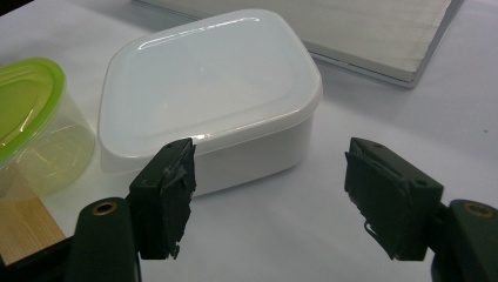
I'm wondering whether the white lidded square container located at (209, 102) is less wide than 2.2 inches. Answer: no
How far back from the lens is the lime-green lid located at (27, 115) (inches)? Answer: 6.2 inches
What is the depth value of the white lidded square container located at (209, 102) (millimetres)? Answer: 139 millimetres
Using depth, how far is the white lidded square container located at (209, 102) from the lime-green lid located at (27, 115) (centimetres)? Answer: 11.7 centimetres
